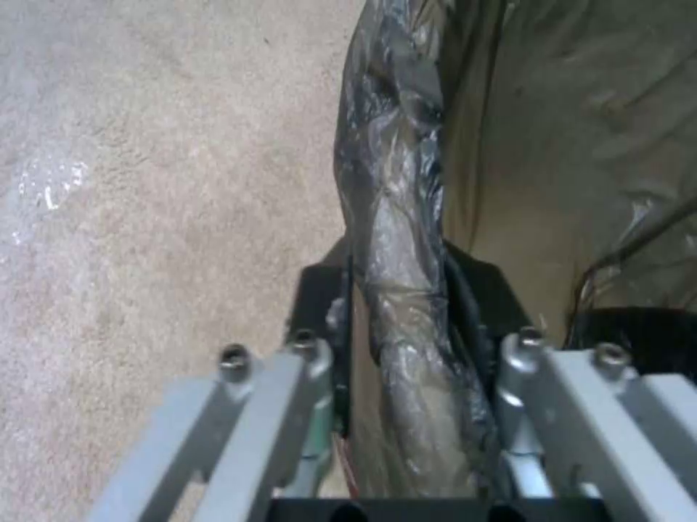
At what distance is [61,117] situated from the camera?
289mm

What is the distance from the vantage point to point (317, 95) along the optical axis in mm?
368

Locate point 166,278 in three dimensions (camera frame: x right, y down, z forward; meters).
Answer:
(-0.141, 0.006, 0.276)

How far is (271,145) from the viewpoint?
0.33m

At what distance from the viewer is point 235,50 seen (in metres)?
0.36

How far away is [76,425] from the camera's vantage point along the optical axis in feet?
0.78

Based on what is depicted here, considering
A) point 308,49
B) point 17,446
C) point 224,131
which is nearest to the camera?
point 17,446

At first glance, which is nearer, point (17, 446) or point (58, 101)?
point (17, 446)

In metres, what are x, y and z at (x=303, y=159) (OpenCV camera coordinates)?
(-0.042, -0.077, 0.338)

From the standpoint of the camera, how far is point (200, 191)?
0.30m

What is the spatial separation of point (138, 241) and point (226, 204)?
71mm

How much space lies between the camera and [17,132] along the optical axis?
278 millimetres

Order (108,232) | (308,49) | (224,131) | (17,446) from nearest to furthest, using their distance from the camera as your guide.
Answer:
1. (17,446)
2. (108,232)
3. (224,131)
4. (308,49)

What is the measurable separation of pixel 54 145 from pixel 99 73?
64mm

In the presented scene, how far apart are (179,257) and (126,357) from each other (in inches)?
2.62

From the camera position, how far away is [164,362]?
0.853ft

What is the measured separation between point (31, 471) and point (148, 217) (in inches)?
5.78

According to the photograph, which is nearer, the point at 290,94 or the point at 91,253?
the point at 91,253

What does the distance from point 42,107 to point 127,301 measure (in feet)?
0.48

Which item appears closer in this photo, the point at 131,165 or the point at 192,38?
the point at 131,165

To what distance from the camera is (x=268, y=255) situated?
0.986 feet

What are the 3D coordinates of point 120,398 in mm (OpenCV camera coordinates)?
(-158, 69, 246)

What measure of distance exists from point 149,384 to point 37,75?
0.22 meters
